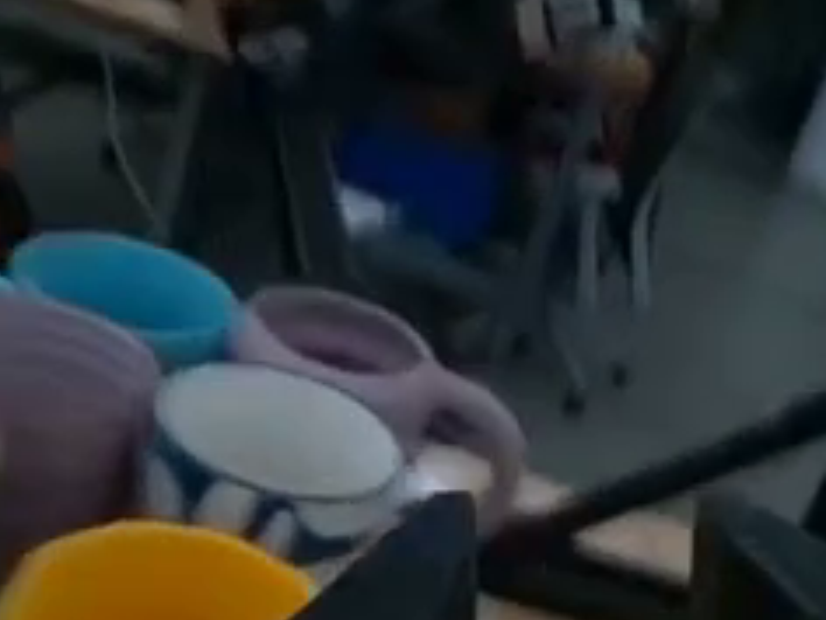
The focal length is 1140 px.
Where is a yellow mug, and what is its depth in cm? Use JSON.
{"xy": [134, 607], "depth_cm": 32.4}
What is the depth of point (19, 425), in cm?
40.5
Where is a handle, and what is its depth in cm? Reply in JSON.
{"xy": [484, 418], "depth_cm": 47.9}
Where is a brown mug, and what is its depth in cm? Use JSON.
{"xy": [323, 334], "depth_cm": 47.6}
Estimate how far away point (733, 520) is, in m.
0.098
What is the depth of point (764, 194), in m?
5.251
